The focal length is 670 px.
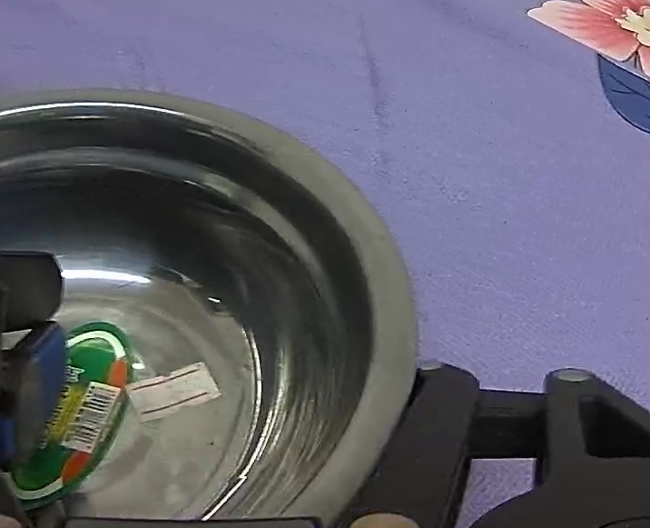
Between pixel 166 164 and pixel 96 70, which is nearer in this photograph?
pixel 166 164

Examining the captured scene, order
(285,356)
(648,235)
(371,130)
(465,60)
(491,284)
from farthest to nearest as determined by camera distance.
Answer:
(465,60) > (371,130) > (648,235) > (491,284) > (285,356)

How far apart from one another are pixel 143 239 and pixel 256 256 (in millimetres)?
29

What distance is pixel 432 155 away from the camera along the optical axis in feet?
0.776

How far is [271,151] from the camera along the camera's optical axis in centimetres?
14.3

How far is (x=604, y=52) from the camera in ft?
1.048

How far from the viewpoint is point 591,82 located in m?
0.283

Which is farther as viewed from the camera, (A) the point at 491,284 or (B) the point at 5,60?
(B) the point at 5,60

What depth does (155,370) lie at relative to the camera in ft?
0.471

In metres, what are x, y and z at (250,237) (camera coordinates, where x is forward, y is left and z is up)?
(0.146, 0.016, 0.006)

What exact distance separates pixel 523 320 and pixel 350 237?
0.079 meters

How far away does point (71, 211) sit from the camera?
15.0 cm

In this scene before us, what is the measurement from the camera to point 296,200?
0.138m

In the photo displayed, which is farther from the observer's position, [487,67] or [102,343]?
[487,67]

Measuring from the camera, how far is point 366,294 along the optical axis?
11.9cm

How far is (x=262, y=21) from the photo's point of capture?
0.308 m

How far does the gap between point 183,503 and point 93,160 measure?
0.079 metres

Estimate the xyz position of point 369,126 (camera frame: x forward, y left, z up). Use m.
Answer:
(0.247, -0.017, 0.050)

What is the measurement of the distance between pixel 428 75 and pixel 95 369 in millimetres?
199

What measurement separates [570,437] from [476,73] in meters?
0.229

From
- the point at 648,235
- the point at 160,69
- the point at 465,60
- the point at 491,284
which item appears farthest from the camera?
the point at 465,60

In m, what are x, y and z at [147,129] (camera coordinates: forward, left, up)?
(0.146, 0.040, 0.030)

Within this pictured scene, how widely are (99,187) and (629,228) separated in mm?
171
